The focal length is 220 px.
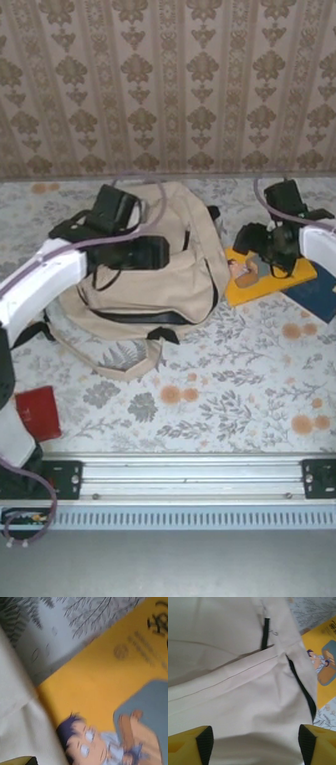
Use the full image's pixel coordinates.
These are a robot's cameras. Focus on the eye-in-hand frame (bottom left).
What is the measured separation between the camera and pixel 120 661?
13.1 cm

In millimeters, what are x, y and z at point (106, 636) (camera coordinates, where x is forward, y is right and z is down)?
(133, 14, -28)

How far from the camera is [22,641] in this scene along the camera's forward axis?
0.189 metres

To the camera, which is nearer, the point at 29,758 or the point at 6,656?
the point at 29,758

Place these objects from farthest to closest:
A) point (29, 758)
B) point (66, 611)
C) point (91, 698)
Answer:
point (66, 611), point (91, 698), point (29, 758)

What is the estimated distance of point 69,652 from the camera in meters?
0.168

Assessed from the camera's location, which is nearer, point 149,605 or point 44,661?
point 149,605

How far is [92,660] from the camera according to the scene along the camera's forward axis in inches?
5.50

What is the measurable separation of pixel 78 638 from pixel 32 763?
0.099m

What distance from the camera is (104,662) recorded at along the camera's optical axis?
136mm

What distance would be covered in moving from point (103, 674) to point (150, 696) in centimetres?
3.3

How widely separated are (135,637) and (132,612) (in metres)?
0.014

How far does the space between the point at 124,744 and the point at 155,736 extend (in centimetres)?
2.2

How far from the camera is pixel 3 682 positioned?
156 mm

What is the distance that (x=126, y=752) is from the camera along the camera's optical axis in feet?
0.441

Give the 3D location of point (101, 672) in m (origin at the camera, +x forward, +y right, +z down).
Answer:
(0.138, 0.011, -0.006)

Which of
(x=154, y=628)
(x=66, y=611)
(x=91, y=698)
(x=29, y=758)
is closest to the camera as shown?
(x=29, y=758)

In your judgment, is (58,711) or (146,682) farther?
(58,711)

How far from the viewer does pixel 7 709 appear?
157 mm

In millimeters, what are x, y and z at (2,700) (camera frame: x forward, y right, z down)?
(158, -55, 14)

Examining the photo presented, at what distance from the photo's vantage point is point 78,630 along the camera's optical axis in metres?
0.163

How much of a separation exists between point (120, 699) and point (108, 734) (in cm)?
2.6

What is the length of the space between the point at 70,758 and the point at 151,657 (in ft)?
0.297
